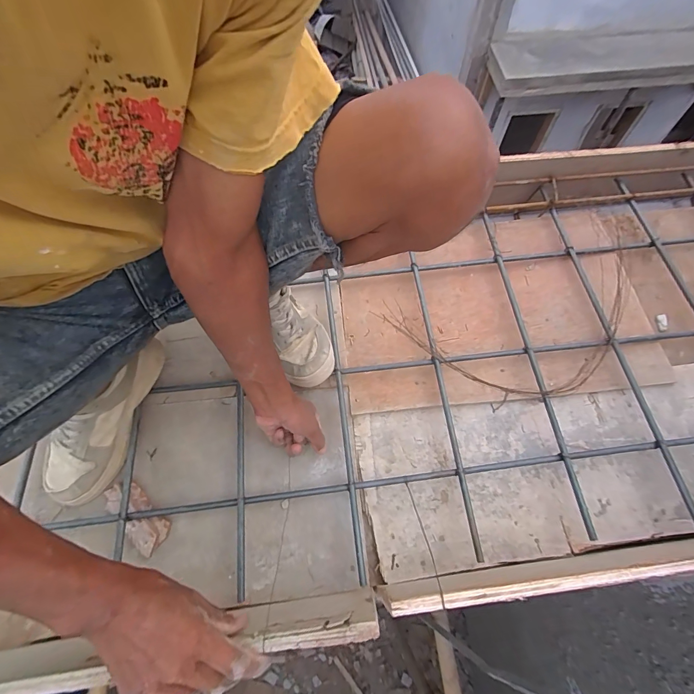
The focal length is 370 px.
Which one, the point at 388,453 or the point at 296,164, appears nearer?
the point at 296,164

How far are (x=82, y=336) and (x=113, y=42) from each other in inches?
11.97

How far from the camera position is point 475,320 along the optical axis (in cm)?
66.9

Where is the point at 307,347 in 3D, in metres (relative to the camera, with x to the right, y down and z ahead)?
(-0.064, 0.001, 0.587)

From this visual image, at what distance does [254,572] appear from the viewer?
0.521 meters

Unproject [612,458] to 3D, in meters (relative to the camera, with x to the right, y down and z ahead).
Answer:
(0.421, 0.177, 0.580)

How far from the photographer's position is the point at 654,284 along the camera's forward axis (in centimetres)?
70.4

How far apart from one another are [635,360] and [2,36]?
0.820m

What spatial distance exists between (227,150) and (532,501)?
61.0 cm

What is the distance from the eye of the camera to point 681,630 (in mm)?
1226

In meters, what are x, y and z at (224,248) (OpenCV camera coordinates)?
(-0.102, -0.082, 0.305)

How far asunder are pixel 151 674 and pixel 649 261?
968 mm

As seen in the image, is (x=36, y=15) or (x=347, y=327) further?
(x=347, y=327)

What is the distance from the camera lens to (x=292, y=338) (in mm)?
585

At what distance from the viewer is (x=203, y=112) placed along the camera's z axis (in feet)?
0.738

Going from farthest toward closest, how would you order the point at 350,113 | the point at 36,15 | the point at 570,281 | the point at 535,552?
the point at 570,281 → the point at 535,552 → the point at 350,113 → the point at 36,15

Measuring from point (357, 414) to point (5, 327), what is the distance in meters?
0.448

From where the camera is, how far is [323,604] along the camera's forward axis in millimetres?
499

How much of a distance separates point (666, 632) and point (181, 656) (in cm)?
176.0

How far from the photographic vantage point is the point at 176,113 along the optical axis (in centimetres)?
21.7

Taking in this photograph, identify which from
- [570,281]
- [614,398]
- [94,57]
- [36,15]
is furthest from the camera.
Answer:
[570,281]

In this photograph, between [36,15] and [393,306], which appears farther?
[393,306]

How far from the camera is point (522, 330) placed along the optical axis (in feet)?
2.094
